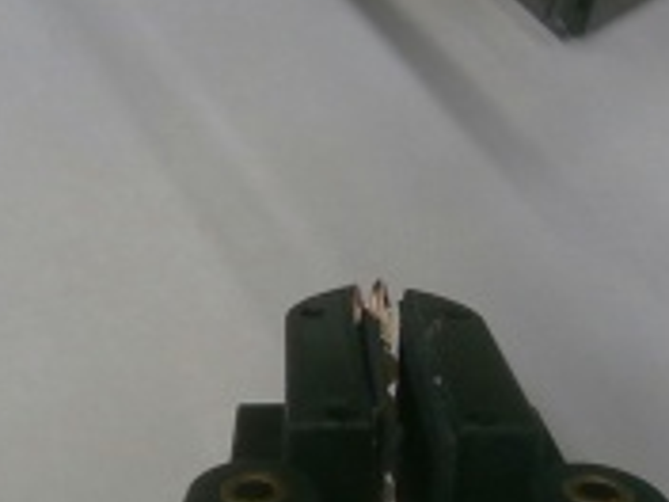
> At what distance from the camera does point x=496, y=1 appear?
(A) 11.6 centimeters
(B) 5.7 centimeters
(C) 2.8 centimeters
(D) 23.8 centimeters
(D) 23.8 centimeters
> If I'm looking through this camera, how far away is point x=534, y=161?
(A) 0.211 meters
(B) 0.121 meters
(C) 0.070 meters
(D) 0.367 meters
(A) 0.211 meters
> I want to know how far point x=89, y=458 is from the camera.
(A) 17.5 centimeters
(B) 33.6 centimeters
(A) 17.5 centimeters
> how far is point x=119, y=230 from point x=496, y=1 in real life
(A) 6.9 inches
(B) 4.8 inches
(B) 4.8 inches
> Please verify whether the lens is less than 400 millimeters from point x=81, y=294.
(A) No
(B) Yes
(B) Yes
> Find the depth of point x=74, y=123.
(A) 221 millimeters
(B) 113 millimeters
(A) 221 millimeters
